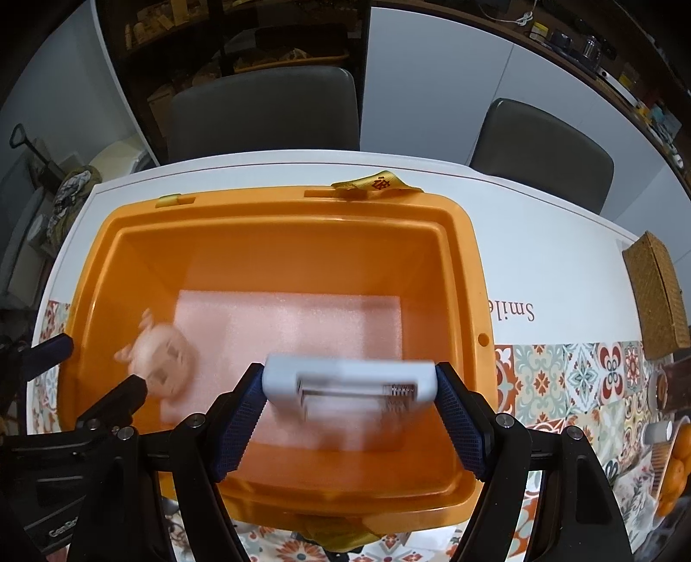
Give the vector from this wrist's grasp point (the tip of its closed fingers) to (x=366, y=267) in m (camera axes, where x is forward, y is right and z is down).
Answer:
(0.092, 0.013, -0.062)

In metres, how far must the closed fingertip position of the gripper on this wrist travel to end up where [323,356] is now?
0.129

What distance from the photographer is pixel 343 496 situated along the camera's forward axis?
10.3 cm

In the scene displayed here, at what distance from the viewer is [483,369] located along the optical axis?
12.0 centimetres

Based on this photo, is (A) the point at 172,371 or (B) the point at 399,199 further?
(A) the point at 172,371

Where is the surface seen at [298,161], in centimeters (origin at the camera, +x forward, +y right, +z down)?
(37.2, -8.0, -21.3)

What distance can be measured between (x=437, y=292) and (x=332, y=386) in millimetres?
102

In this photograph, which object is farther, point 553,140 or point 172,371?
point 553,140

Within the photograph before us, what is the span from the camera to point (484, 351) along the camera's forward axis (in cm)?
12.3

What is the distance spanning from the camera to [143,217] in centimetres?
15.8

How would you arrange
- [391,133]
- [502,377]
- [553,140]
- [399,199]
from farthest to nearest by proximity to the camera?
[391,133]
[553,140]
[502,377]
[399,199]

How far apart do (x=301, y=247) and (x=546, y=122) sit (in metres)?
0.486

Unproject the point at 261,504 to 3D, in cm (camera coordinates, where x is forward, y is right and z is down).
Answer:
(9.4, -4.2, 9.9)

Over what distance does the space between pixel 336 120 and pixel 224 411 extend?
0.467 metres

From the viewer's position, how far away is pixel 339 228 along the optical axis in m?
0.173

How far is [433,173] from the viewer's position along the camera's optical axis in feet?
1.227

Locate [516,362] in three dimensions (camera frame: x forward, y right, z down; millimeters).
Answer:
(266, 198, 76)

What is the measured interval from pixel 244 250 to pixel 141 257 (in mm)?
112

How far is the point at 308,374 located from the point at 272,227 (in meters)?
0.113

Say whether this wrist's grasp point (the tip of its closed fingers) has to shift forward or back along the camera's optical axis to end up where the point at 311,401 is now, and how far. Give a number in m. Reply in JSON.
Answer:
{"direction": "back", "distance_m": 0.028}

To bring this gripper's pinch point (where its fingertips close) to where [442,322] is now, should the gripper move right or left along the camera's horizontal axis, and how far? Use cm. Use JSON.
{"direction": "right", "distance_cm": 5.6}

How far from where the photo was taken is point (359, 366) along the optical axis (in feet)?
0.325

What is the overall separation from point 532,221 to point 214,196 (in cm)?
44.3

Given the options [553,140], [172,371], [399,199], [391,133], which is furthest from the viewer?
[391,133]

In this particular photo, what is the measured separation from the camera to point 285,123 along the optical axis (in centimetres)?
38.9

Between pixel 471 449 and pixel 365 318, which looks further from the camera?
pixel 365 318

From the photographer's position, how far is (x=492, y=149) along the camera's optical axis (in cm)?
35.2
